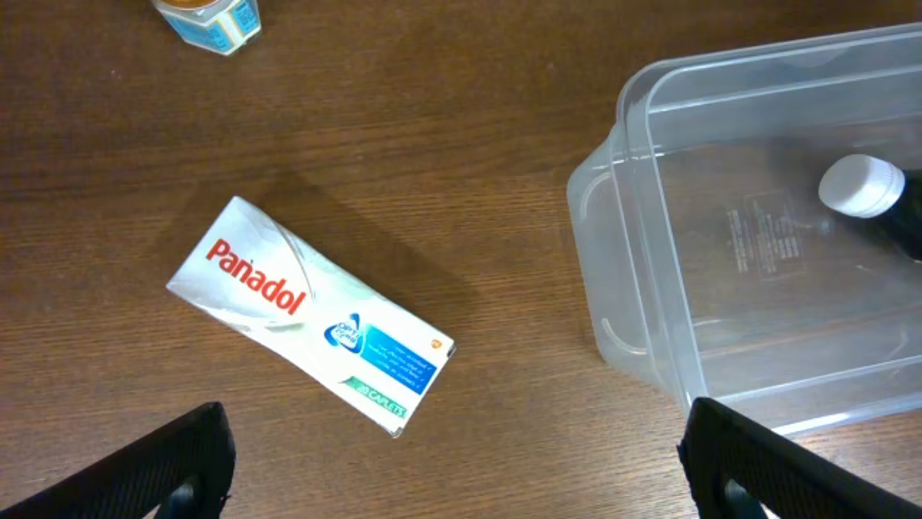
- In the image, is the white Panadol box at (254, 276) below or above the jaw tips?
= above
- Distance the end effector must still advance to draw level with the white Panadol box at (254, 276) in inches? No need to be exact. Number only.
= 4
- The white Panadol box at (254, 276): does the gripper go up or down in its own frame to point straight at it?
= down
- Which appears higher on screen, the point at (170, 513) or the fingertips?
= the fingertips
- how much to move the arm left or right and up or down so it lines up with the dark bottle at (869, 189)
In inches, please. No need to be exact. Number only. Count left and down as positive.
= [-8, +0]
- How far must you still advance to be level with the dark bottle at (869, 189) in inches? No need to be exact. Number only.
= 6
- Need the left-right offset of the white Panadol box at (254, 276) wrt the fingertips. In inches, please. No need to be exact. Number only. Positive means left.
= +4
